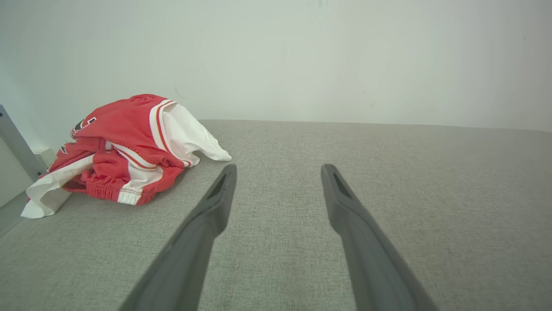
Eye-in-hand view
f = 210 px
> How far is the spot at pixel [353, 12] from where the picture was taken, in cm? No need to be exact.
Looks like 51 centimetres.
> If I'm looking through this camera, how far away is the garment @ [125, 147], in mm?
Around 249 millimetres.
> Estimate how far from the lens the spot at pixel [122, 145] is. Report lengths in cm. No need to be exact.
25 centimetres, roughly.
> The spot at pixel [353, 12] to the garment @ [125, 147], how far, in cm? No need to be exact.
They're about 58 centimetres apart.
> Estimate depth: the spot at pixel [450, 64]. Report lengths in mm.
About 557 millimetres from the camera.
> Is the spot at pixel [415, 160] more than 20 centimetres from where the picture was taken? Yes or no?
Yes.
